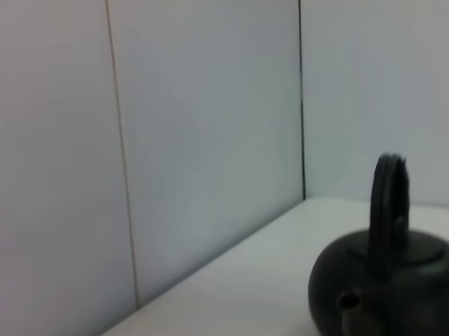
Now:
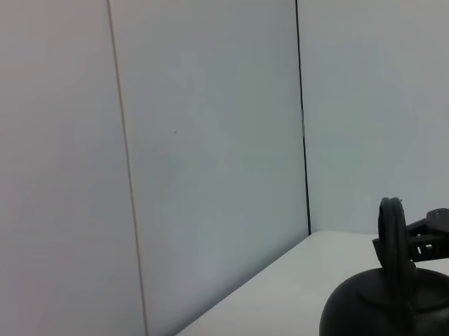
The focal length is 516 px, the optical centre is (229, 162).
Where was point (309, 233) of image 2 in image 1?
[303, 198]
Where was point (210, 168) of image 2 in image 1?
[204, 127]
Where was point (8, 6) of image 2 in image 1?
out of view
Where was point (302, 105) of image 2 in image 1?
[301, 69]
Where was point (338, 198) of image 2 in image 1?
[334, 165]
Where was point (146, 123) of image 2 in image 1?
[139, 77]
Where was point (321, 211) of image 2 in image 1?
[316, 177]
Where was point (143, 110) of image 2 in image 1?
[137, 64]
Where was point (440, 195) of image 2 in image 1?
[437, 163]
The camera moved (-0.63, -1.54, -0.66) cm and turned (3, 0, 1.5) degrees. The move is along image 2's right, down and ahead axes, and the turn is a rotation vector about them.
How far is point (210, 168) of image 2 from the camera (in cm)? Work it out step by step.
Match in image 1: (204, 127)
Lens distortion: small
Without the rotation = (204, 127) rotated by (-3, 0, -1.5) degrees = (204, 155)
Shift in y = 155 − 168 = -13 px
Pixels from centre = 155 − 162 = -7 px
Depth = (focal length × move down − pixels from centre × move ahead) / shift = (516 × (-1.54) − (-7) × (-0.66)) / (-13) = (-794.64 − 4.62) / (-13) = -799.26 / (-13) = 61.5 cm
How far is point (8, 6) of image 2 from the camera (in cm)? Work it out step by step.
Match in image 1: out of view, so can't triangulate
Depth by eye ≈ 38.4 cm
